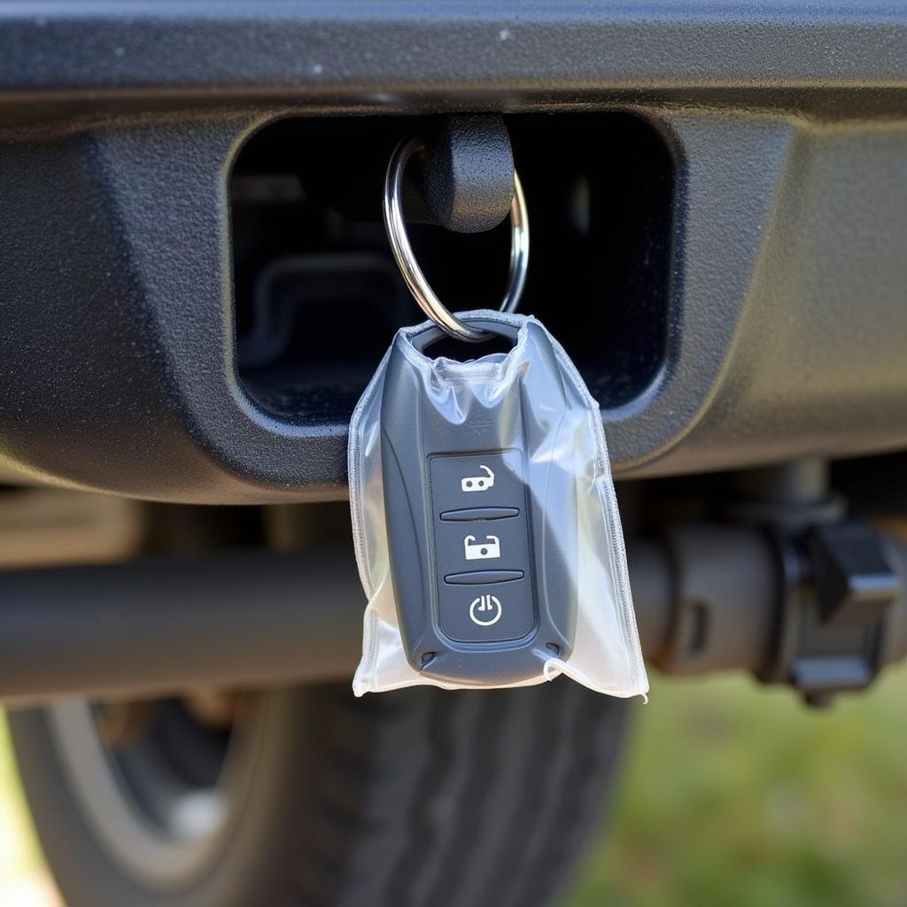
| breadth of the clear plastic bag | 6 centimetres |
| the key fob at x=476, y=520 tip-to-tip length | 8 centimetres |
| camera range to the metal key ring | 44 centimetres |
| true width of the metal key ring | 4 centimetres |
